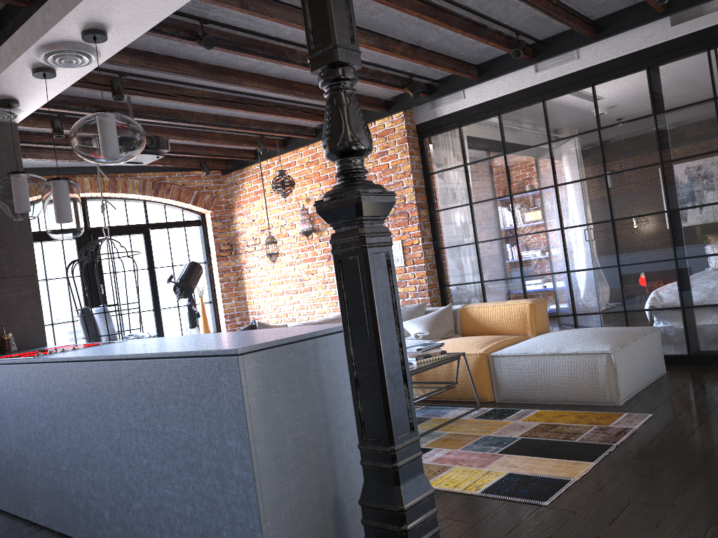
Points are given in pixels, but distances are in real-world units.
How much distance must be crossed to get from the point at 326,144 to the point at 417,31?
9.60 ft

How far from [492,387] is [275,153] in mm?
4072

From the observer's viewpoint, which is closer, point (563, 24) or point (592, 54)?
point (563, 24)

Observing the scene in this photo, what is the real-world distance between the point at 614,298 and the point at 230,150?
14.7 ft

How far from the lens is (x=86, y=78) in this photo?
173 inches

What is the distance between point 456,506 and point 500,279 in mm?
3416

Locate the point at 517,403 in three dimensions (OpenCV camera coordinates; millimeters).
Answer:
(1093, 901, 4300)

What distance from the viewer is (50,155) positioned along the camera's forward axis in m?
6.20

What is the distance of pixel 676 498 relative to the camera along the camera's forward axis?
7.81 feet

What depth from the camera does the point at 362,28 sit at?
14.1ft

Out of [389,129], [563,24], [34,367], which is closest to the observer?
[34,367]

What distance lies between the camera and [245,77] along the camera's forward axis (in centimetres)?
482

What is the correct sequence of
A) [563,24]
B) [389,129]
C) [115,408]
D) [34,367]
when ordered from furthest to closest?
[389,129], [563,24], [34,367], [115,408]

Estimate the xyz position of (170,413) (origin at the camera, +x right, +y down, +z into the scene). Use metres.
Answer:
(-0.67, 0.50, 2.20)

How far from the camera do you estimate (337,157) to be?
1.98 m

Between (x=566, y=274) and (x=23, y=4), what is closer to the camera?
(x=23, y=4)

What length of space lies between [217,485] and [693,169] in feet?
13.8

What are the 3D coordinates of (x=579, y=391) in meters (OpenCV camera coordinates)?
(1.42, 0.76, 3.99)

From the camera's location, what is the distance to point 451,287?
6.13 m

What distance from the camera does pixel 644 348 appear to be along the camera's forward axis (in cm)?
424

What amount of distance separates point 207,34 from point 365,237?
2.46 m

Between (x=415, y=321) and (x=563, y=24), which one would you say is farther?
(x=415, y=321)

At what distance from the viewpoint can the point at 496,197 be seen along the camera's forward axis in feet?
18.8
